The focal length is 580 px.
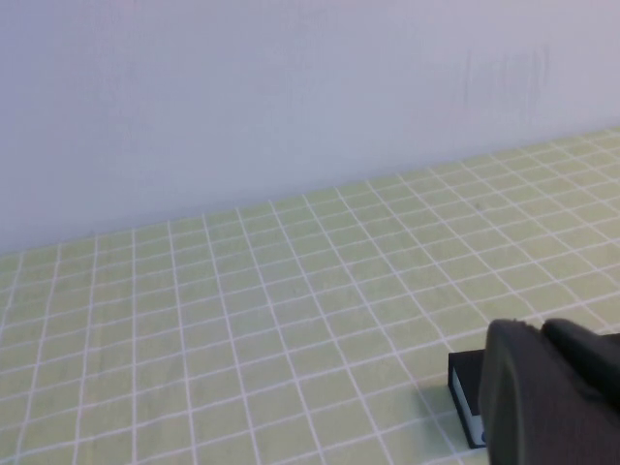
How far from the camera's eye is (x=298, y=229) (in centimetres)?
77.1

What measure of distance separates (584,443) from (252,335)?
1.761ft

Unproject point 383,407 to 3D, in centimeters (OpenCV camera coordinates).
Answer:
(6.5, 14.0, 49.5)

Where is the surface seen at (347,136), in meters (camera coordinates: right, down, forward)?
(0.057, -0.146, 0.812)

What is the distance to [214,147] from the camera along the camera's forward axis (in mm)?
772

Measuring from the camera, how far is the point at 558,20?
2.629ft

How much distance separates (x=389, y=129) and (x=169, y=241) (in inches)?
13.48

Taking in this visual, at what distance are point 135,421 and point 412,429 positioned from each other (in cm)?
24.0

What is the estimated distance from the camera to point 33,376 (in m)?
0.587

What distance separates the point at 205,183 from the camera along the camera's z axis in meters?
0.797

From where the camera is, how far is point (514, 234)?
0.692 m

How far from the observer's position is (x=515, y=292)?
0.603 metres

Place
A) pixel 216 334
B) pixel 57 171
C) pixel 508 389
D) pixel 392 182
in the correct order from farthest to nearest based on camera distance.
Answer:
pixel 392 182 > pixel 57 171 > pixel 216 334 > pixel 508 389

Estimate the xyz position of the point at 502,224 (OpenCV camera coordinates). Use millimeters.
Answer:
(239, -21, 717)

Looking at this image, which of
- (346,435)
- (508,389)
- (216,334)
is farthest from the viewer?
(216,334)

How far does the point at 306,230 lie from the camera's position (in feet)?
2.512

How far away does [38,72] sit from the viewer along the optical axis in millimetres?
665

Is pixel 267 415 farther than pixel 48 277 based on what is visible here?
No

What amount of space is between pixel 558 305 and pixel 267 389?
29.3cm

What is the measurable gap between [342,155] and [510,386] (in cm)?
75.2

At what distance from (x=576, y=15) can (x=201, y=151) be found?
543mm

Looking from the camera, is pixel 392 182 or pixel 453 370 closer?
pixel 453 370

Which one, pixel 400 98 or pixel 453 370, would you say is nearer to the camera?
pixel 453 370
